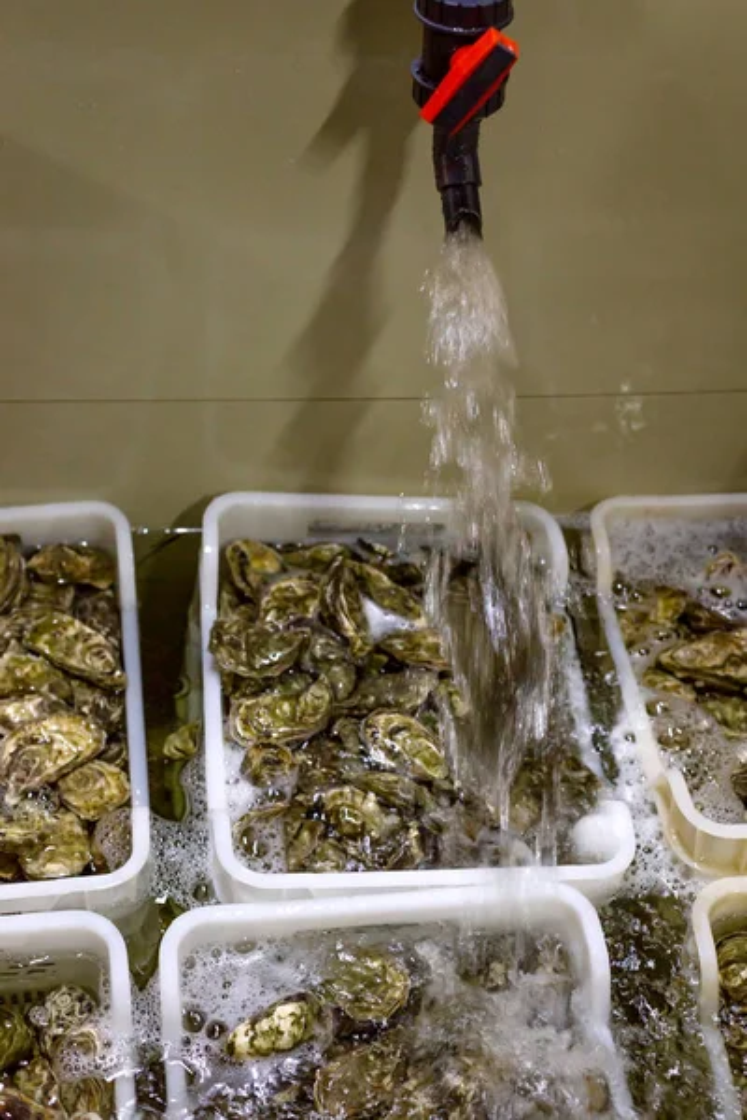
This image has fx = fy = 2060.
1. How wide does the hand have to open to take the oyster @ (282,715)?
5 centimetres, roughly.
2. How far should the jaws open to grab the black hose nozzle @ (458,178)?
My estimate is 4 centimetres.
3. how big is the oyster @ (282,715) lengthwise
I'd say 10 centimetres.
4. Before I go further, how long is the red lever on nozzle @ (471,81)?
About 9 centimetres.
